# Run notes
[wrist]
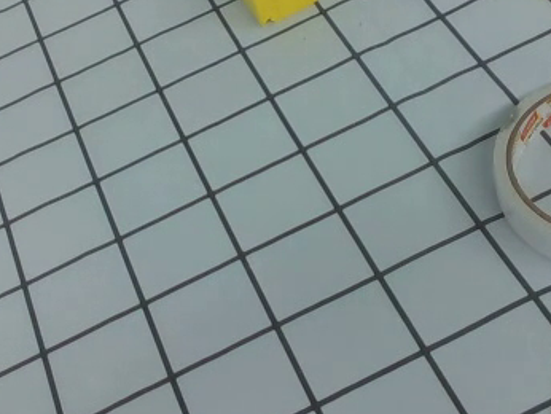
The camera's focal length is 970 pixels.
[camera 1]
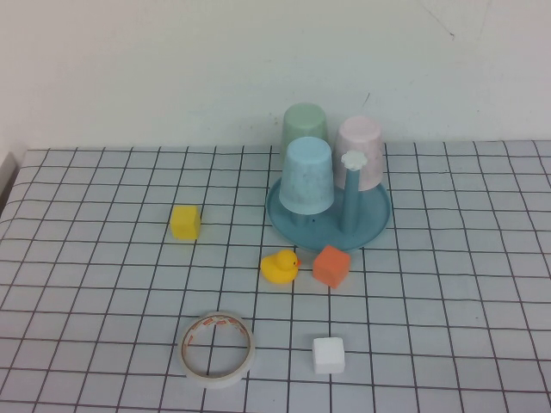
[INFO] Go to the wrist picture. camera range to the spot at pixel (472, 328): 15 in.
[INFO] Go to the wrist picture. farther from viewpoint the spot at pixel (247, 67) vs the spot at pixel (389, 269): The spot at pixel (247, 67).
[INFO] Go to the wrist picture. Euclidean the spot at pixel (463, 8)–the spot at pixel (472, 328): 7 in.
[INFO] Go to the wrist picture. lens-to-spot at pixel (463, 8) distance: 19 in.
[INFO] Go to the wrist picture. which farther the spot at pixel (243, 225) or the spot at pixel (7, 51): The spot at pixel (7, 51).
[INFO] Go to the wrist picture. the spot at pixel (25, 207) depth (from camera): 19 in.
